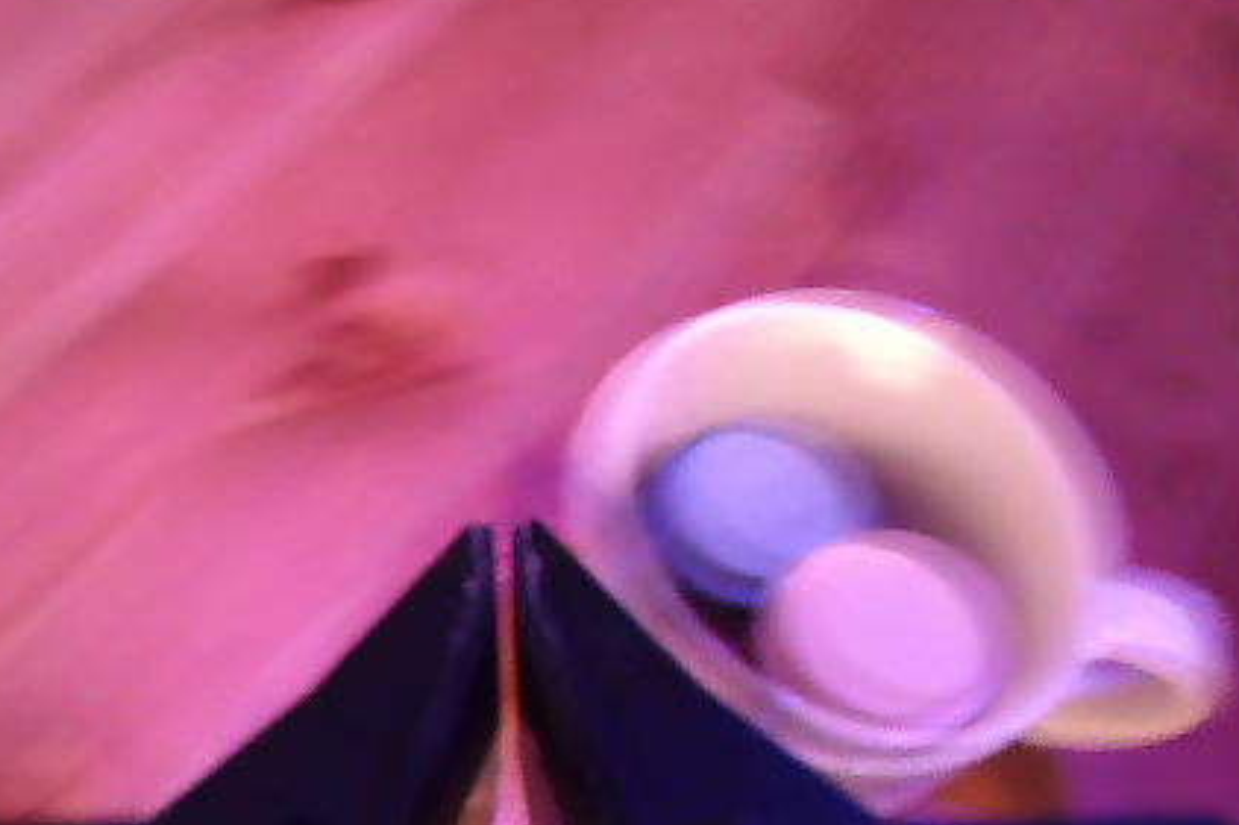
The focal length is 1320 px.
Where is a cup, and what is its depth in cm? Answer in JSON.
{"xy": [982, 459], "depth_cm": 22.9}
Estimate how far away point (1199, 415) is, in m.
0.318
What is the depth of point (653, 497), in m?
0.251
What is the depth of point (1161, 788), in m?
0.268
